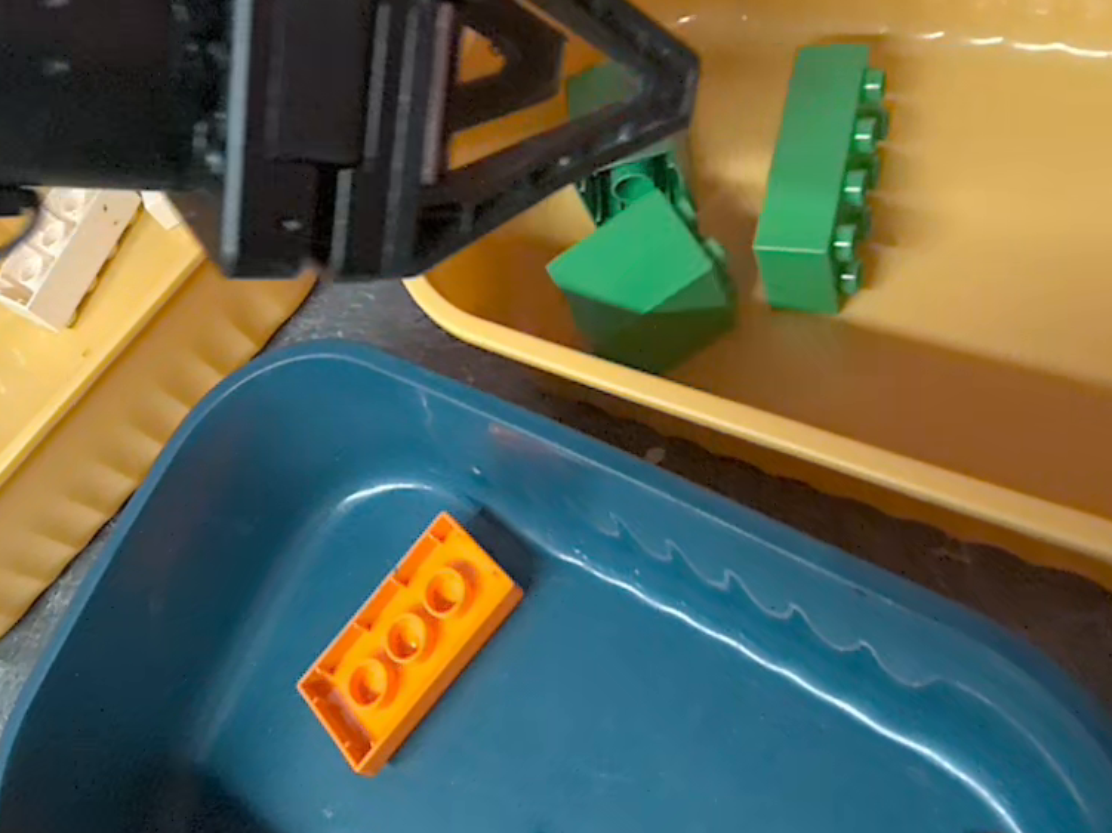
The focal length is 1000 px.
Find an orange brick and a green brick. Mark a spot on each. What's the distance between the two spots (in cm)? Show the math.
Orange brick: at (427, 619), depth ≈ 28.5 cm
Green brick: at (822, 169), depth ≈ 26.6 cm
Gap across the image ≈ 15.7 cm
Depth gap = 28.5 − 26.6 = 1.9 cm
Total distance = √(gap across the image² + depth gap²) = √(15.7² + 1.9²) = 15.8 cm
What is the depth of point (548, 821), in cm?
25.6
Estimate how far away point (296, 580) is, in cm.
31.4
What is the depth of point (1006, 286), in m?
0.264
